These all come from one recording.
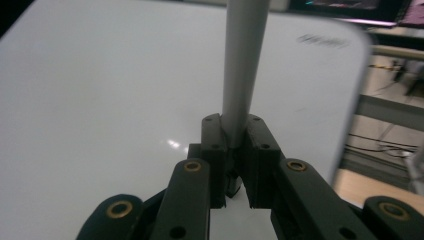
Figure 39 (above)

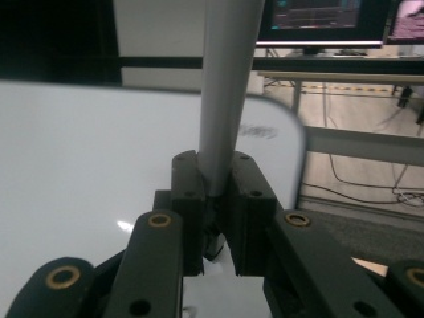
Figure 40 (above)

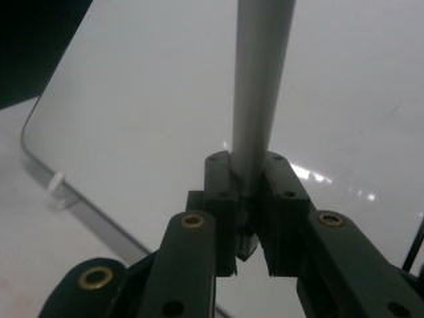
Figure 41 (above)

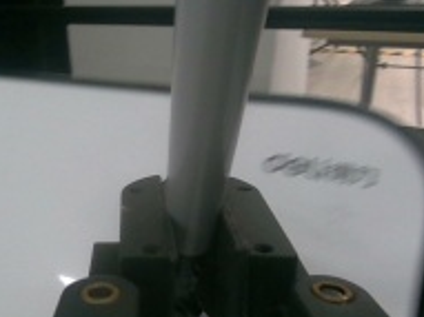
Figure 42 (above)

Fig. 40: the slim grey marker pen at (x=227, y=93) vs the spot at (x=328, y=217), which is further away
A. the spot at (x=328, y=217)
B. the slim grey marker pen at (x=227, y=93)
A
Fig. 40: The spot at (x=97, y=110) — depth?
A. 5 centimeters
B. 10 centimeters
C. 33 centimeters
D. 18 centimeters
D
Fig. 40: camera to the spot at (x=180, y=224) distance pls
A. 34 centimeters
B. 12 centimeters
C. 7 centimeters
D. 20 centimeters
C
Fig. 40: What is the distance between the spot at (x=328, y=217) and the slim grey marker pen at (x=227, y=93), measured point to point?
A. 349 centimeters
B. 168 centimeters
B
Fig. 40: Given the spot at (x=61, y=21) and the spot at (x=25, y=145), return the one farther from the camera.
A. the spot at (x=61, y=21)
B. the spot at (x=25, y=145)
A
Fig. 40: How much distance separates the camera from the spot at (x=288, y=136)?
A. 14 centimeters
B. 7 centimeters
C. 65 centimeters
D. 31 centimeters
A
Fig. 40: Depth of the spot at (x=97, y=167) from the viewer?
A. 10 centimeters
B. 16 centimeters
B
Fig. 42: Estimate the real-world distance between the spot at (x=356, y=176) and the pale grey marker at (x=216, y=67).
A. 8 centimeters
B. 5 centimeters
A
